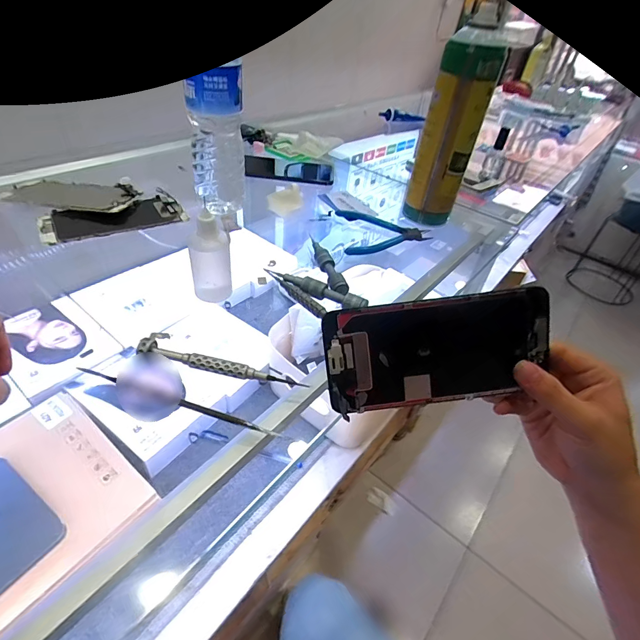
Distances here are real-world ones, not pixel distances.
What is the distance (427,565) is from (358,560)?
19.2 centimetres

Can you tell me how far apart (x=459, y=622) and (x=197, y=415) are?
937mm

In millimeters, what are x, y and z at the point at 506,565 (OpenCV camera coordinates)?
(502, 661, 1011)

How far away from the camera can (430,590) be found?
100.9cm

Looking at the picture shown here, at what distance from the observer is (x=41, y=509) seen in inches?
14.93

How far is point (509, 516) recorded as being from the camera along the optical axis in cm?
102.1

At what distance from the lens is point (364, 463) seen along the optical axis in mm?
618

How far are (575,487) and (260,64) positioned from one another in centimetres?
116.2

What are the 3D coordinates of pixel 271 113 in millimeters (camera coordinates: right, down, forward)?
(-141, -608, 1102)

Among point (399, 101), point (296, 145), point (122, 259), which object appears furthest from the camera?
point (399, 101)

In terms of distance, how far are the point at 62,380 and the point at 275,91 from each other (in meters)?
0.927

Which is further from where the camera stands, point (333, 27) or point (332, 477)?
point (333, 27)

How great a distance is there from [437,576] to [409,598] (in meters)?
0.098

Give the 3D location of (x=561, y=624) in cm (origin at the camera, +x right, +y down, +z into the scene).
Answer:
(60.1, 75.8, 93.4)

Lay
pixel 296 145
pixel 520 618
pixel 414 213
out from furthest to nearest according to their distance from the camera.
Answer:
pixel 520 618
pixel 296 145
pixel 414 213

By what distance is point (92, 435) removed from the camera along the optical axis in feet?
1.466

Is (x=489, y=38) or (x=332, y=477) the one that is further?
(x=332, y=477)

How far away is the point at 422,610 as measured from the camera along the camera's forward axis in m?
0.981

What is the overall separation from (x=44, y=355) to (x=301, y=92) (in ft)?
2.913

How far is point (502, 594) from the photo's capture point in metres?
0.987

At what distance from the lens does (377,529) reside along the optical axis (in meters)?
1.094

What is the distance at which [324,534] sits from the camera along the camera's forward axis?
106.5cm

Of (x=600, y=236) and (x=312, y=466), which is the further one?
(x=600, y=236)
